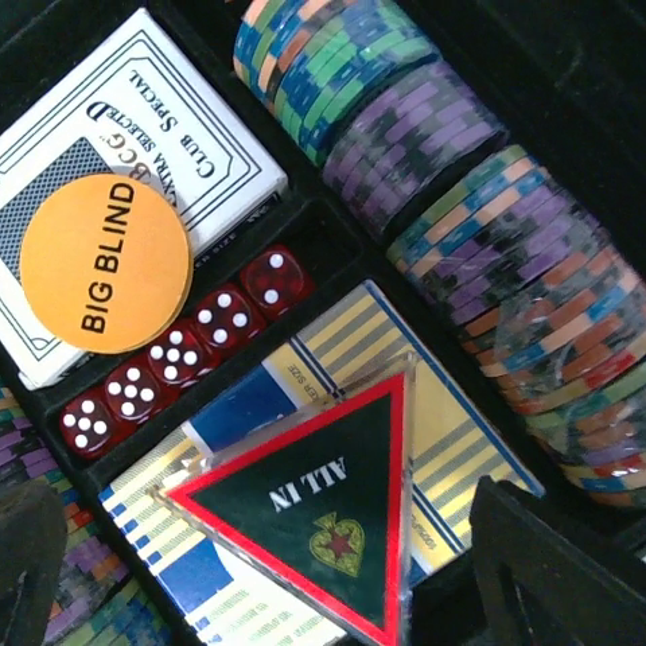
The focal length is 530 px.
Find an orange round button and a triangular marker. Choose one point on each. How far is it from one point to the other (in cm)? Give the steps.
Orange round button: pixel (106, 256), depth ≈ 13.7 cm
Triangular marker: pixel (310, 504), depth ≈ 11.6 cm
Difference in the image plane ≈ 7.7 cm
Depth difference = 13.7 − 11.6 = 2.1 cm
Distance = √(difference in the image plane² + depth difference²) = √(7.7² + 2.1²) = 8.0 cm
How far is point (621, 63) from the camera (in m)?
0.134
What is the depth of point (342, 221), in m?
0.137
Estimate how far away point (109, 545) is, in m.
0.140
